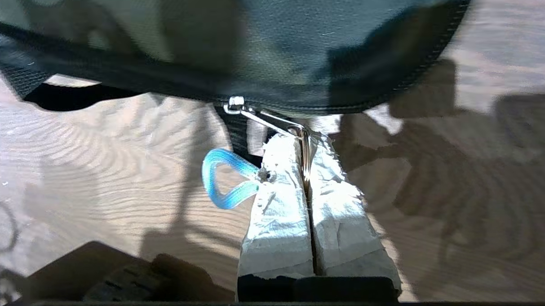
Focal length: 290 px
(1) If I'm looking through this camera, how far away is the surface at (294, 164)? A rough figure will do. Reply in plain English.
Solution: In this image, the depth of the surface at (294, 164) is roughly 10 centimeters.
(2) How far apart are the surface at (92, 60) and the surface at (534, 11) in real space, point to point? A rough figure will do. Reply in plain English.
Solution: distance from the surface at (92, 60) to the surface at (534, 11) is roughly 29 centimeters
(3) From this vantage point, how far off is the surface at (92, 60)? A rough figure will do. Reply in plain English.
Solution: The surface at (92, 60) has a depth from the camera of 13 centimeters.
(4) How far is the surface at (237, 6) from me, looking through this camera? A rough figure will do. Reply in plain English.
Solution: From where the picture was taken, the surface at (237, 6) is about 11 centimeters away.
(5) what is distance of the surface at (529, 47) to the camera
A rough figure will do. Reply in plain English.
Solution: In this image, the depth of the surface at (529, 47) is roughly 22 centimeters.
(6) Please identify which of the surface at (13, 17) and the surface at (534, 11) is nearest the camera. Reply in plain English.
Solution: The surface at (13, 17) and the surface at (534, 11) differ in depth, and the closer of them is the surface at (13, 17).
